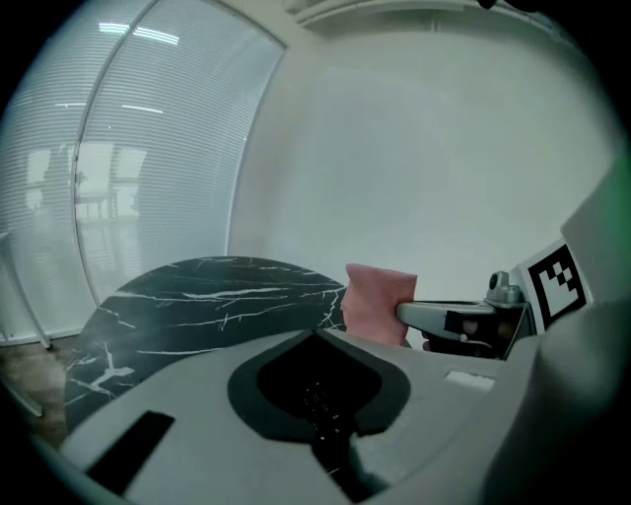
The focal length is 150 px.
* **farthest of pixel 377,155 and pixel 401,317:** pixel 377,155
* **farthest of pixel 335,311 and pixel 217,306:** pixel 335,311
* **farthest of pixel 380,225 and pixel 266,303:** pixel 380,225
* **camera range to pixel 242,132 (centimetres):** 83
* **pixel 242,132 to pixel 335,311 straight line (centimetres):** 125
